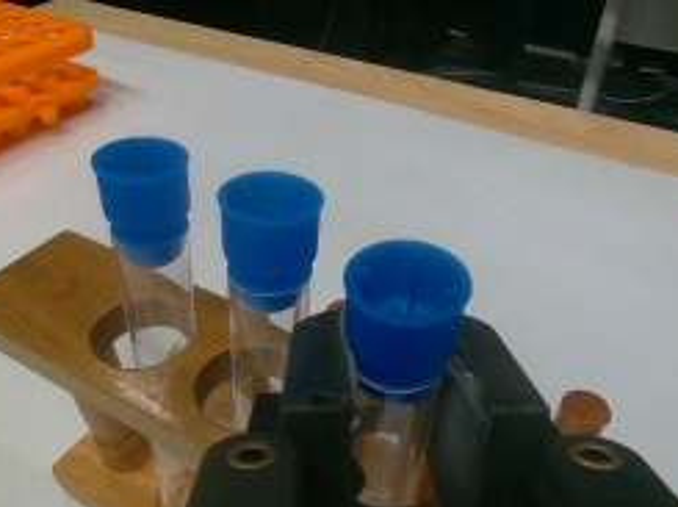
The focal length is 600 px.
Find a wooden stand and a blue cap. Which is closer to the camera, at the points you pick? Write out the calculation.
Wooden stand: pixel (42, 311), depth: about 13.5 cm
Blue cap: pixel (139, 164), depth: about 10.5 cm
Compare the depths: 10.5 < 13.5
Answer: blue cap
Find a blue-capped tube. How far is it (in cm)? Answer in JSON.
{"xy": [269, 200], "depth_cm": 9.5}
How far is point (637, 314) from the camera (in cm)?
25.3
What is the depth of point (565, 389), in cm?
22.5
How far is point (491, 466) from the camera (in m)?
0.074
